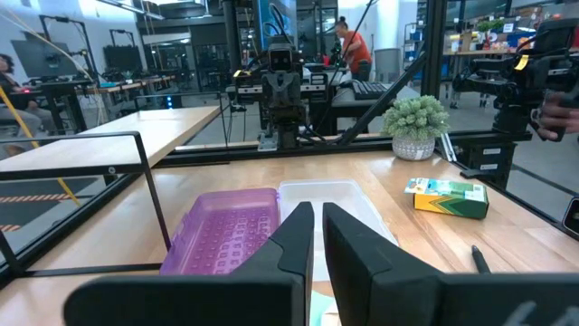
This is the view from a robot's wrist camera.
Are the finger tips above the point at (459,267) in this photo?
Yep
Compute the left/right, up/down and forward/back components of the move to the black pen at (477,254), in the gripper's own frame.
Right by 20.9cm, then down by 16.1cm, then forward by 19.2cm
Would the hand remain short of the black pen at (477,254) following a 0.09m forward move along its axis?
Yep
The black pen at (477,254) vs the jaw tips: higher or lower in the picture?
Lower
